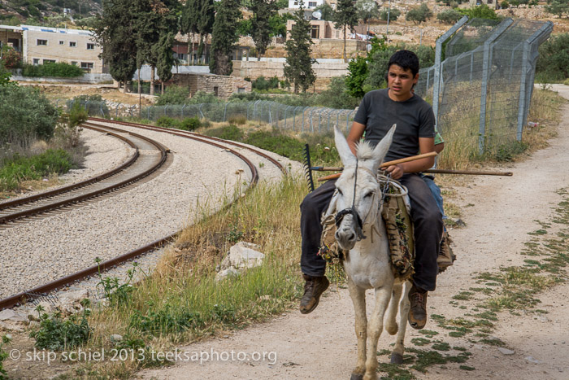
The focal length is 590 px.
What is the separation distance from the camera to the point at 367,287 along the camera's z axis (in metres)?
4.86

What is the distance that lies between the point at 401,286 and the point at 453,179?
10.3m

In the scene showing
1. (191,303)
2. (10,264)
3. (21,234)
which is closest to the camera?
(191,303)

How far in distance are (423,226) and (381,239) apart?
1.97 ft

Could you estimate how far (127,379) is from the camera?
5242 millimetres

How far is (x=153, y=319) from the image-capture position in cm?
644

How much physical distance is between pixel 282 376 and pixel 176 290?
278 centimetres

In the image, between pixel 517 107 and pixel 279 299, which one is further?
pixel 517 107

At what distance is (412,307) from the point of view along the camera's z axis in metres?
5.48

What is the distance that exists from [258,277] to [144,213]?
703 centimetres

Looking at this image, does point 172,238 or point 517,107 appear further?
point 517,107

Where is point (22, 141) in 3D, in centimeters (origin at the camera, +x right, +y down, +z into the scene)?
(-1038, -193, 2336)

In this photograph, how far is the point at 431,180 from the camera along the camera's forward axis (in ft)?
19.2

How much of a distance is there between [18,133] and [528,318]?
70.8ft

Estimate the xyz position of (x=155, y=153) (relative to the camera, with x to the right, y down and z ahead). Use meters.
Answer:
(-5.66, -1.61, 25.92)

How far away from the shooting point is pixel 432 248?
517cm

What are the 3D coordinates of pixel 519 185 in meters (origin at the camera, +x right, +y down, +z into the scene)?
(5.94, -0.12, 14.94)

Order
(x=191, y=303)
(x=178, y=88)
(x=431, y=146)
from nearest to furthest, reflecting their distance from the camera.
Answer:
(x=431, y=146)
(x=191, y=303)
(x=178, y=88)

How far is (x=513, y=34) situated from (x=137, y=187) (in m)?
12.7

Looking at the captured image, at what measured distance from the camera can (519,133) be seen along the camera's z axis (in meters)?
19.6

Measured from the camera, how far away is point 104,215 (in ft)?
45.2

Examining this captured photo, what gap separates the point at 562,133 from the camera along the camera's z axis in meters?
22.5

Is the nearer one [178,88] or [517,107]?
[517,107]
